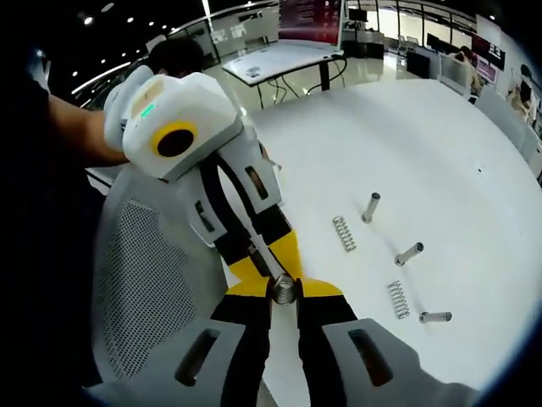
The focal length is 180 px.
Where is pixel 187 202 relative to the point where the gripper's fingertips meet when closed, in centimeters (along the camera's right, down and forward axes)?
(-7.5, -6.0, 0.3)

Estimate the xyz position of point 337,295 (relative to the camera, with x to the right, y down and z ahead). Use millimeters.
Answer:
(30, 49, 80)

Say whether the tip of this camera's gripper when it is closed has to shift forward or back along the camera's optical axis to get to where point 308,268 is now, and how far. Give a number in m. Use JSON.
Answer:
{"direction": "forward", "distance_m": 0.092}

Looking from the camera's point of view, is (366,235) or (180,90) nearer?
(180,90)

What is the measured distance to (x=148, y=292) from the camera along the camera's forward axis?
15.8 cm

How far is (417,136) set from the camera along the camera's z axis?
0.312 metres

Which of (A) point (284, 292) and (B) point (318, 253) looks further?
(B) point (318, 253)

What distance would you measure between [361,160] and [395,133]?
143 mm

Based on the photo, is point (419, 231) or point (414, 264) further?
point (419, 231)

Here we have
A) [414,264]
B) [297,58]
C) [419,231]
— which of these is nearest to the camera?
[414,264]

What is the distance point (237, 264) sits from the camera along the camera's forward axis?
5.06 inches

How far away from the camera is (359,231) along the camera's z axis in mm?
230

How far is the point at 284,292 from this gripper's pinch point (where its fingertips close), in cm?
1.8

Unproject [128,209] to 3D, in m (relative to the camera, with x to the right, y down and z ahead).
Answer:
(-0.201, 0.012, 0.179)

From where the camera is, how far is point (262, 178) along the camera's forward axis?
0.413 feet

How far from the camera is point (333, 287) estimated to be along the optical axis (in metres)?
0.088

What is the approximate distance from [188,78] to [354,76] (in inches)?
131.97

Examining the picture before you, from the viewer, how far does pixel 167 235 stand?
0.227m

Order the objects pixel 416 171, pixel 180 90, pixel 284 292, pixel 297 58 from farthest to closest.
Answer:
pixel 297 58 > pixel 416 171 > pixel 284 292 > pixel 180 90

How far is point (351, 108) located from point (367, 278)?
0.420 m

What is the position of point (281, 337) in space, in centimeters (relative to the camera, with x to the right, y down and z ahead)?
(0.4, 16.7, 17.1)

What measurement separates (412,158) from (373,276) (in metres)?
0.250

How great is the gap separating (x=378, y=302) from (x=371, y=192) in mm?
166

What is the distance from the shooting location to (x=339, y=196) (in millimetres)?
268

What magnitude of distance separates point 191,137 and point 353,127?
37.3 centimetres

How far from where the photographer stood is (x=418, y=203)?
22.8 cm

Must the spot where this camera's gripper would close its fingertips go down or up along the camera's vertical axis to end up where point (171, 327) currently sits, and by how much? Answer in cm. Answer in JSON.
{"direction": "down", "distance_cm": 10.2}
